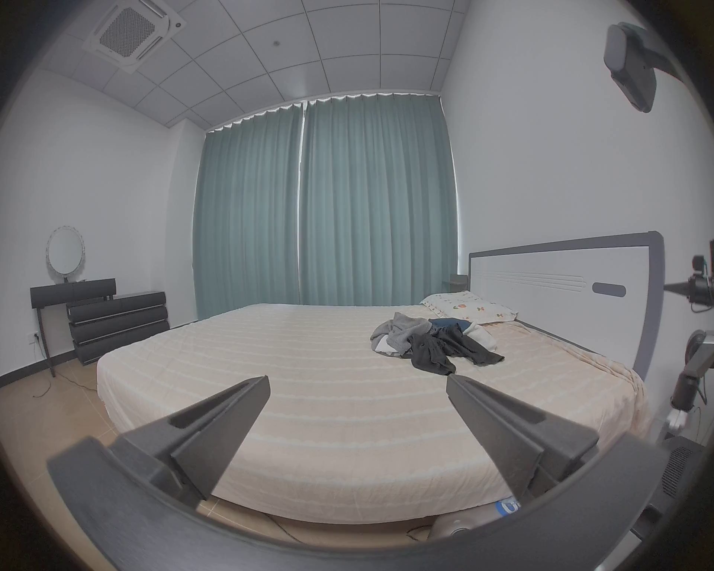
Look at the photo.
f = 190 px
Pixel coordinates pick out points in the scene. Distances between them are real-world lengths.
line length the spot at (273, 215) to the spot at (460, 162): 2.06 m
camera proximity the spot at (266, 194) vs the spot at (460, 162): the spot at (460, 162)
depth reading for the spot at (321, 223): 1.97 m
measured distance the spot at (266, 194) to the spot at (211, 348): 1.89 m
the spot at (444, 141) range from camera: 1.75 m
